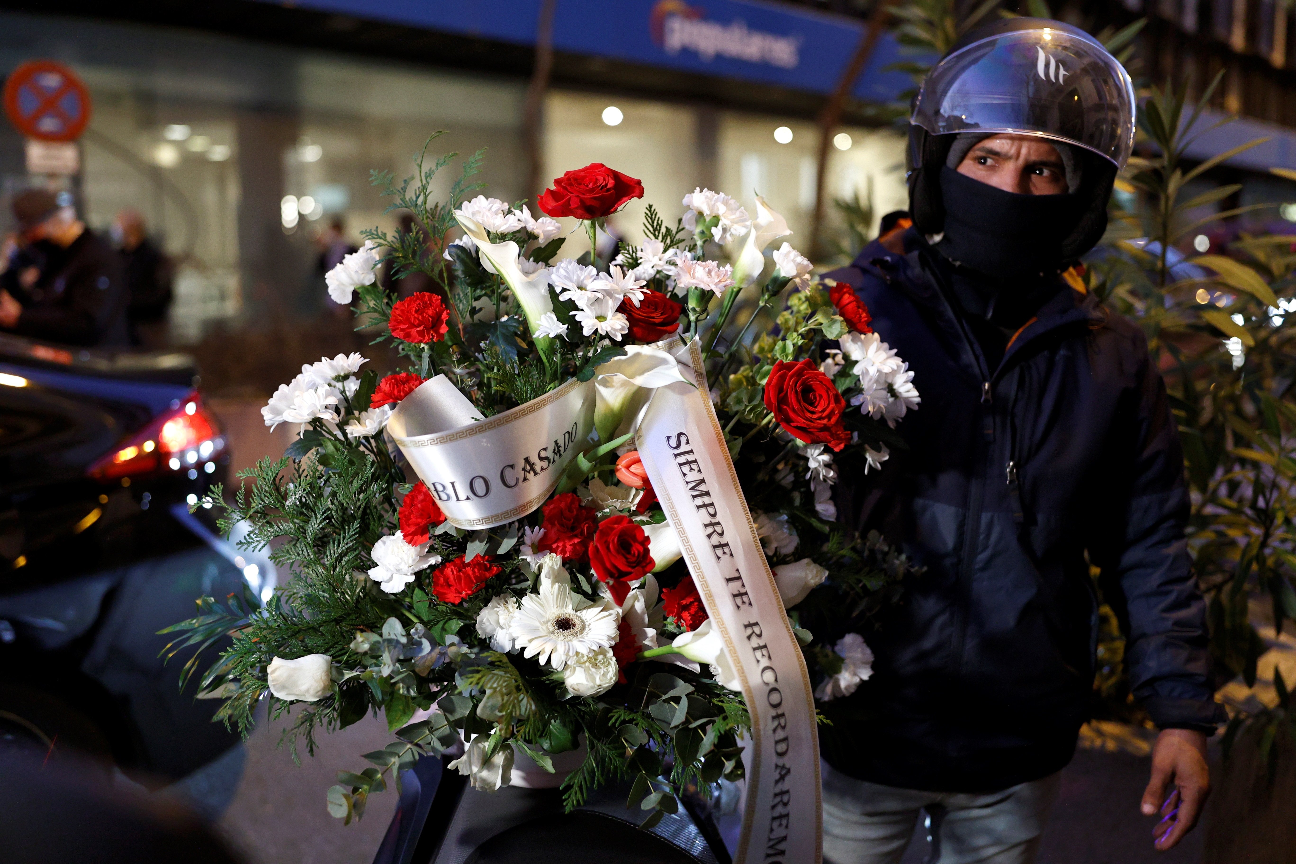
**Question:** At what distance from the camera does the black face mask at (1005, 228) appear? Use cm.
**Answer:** About 194.8 centimeters.

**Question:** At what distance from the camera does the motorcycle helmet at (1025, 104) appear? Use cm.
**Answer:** About 191.7 centimeters.

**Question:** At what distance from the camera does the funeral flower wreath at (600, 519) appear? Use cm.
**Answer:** About 154.6 centimeters.

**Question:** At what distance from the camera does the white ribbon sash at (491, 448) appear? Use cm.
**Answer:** About 145.7 centimeters.

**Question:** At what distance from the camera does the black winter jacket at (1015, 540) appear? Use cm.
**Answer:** About 190.4 centimeters.

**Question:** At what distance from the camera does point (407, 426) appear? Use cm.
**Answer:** About 147.3 centimeters.

